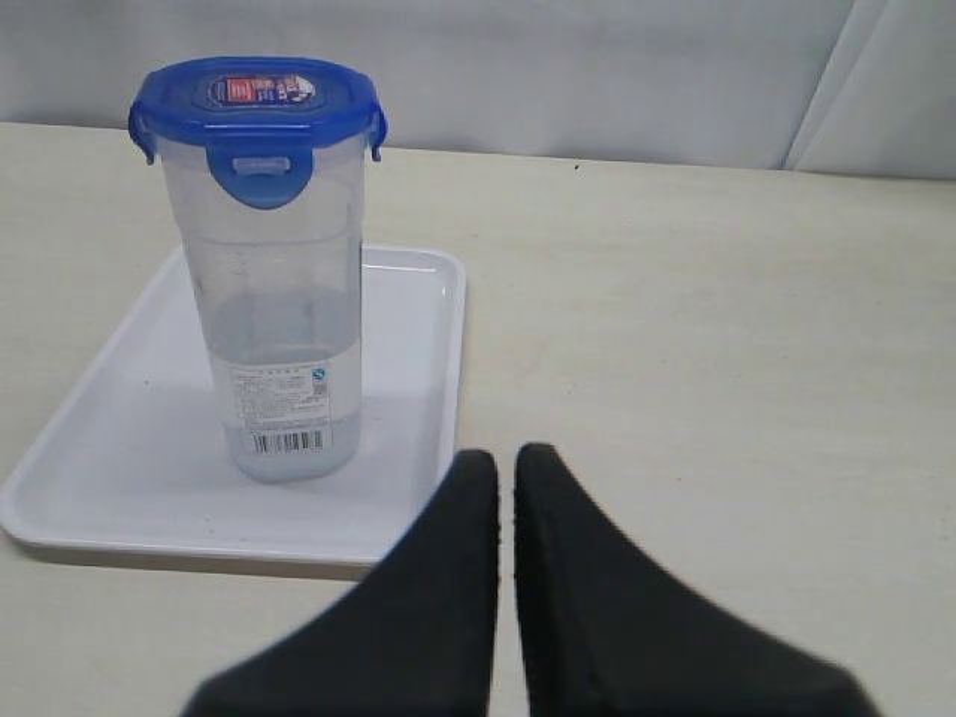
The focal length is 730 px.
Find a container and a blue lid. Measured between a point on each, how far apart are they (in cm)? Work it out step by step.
Container: at (260, 141), depth ~ 24.5 cm
Blue lid: at (236, 108), depth ~ 25.4 cm
Difference in the image plane ~ 1.7 cm
Depth difference = 25.4 - 24.5 = 0.9 cm
Total distance = sqrt(difference in the image plane**2 + depth difference**2) = sqrt(1.7**2 + 0.9**2) = 1.9 cm
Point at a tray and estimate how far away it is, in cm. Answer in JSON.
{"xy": [130, 471], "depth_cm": 36.3}
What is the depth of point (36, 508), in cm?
33.8
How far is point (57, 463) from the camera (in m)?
0.359
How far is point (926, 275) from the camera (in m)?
0.591
